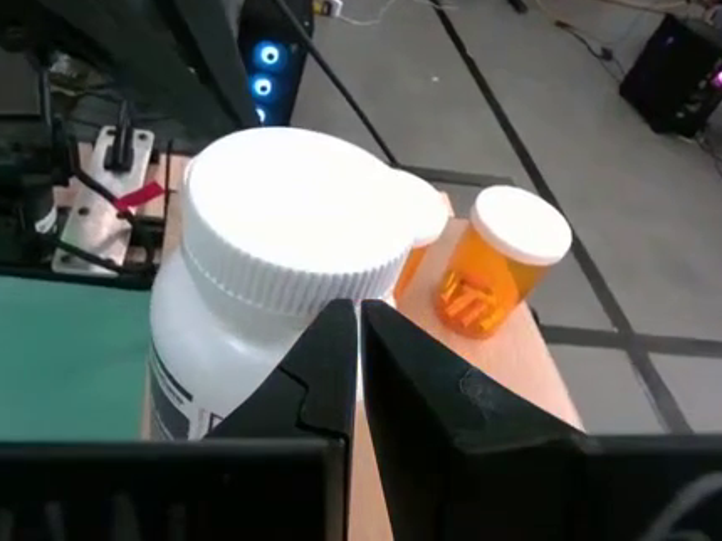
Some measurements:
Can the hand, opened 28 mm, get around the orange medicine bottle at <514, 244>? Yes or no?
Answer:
No.
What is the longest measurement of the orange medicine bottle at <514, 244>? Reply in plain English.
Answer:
I'd say 76 mm.
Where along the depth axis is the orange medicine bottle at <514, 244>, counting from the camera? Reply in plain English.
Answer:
Roughly 234 mm.
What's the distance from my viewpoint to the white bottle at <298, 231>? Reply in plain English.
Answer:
Maybe 104 mm.
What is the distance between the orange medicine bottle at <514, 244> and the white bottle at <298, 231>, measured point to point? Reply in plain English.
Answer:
Roughly 158 mm.
